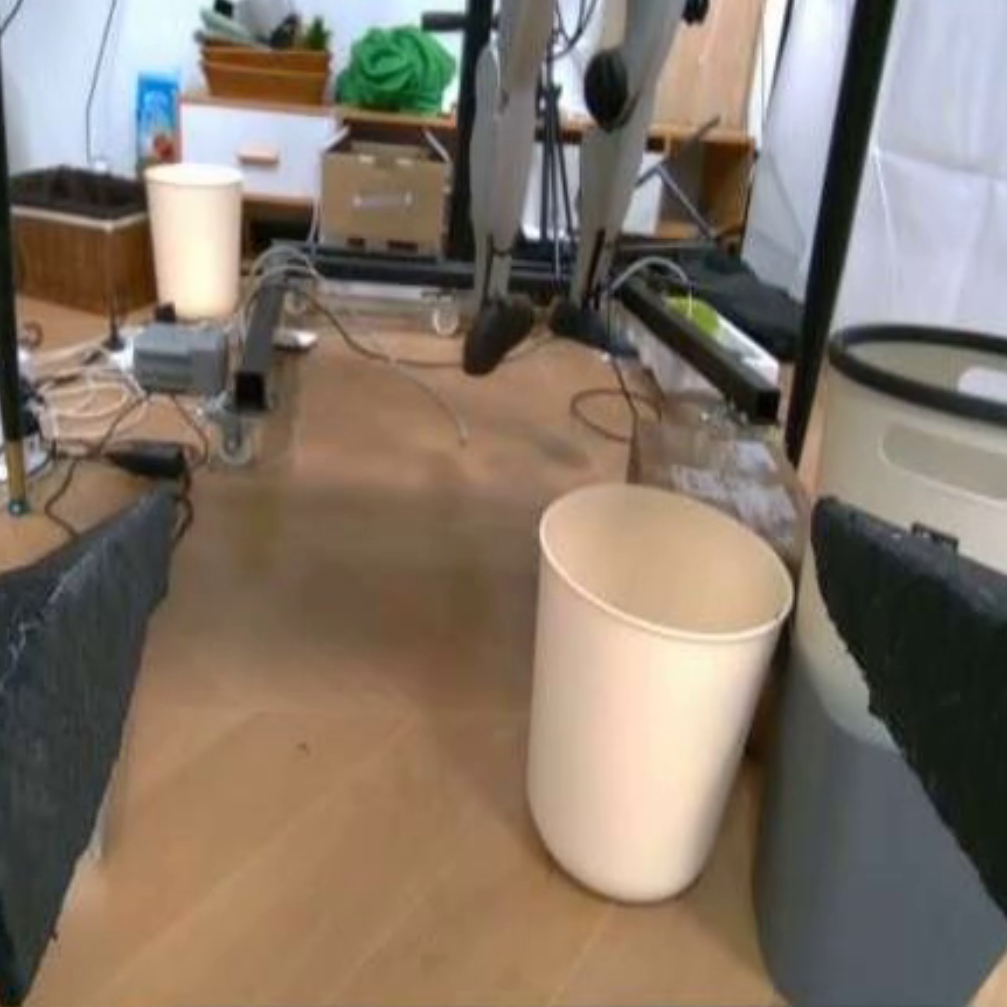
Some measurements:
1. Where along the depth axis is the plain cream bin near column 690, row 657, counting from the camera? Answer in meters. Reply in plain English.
From the lens, the plain cream bin near column 690, row 657 is about 0.612 meters away.
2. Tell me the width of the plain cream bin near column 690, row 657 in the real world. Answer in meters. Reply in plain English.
For the plain cream bin near column 690, row 657, the width is 0.193 meters.
